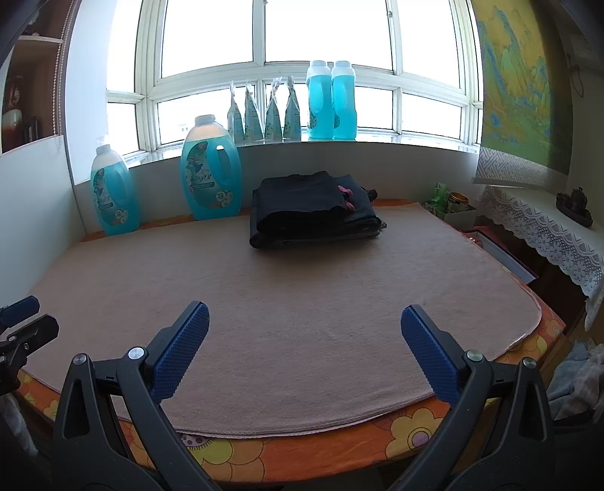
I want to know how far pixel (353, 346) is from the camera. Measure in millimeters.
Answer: Somewhere near 245 mm.
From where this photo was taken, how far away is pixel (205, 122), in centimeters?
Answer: Roughly 49 cm.
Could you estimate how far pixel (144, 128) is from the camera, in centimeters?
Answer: Looks like 92 cm.
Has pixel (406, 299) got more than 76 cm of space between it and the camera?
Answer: no
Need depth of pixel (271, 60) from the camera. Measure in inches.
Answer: Maybe 39 in.
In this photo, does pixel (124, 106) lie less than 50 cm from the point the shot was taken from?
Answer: no
